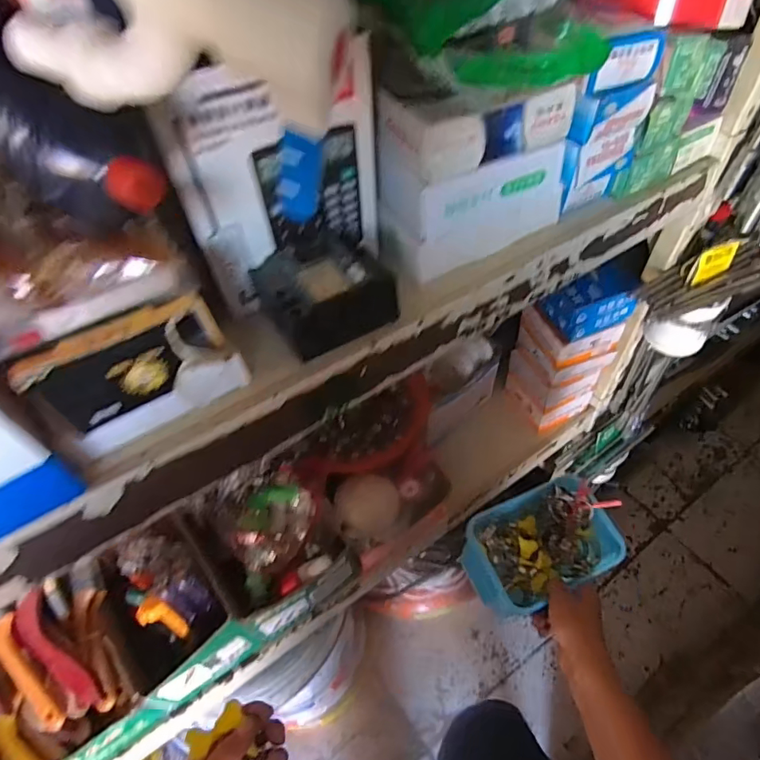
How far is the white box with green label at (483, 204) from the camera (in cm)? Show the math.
Opposite edges: (377, 202), (561, 202)
True size: about 13.9 cm
Apparent size = 561 - 377 = 184 px
Focal length: about 490 px
Depth = focal length * true size / apparent size = 490 * 13.9 / 184 = 37.0 cm
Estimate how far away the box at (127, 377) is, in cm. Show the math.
Opposite edges: (39, 414), (217, 325)
True size: about 10.5 cm
Apparent size = sqrt((217 - 39)^2 + (414 - 325)^2) = 199 px
Depth = focal length * true size / apparent size = 490 * 10.5 / 199 = 25.9 cm
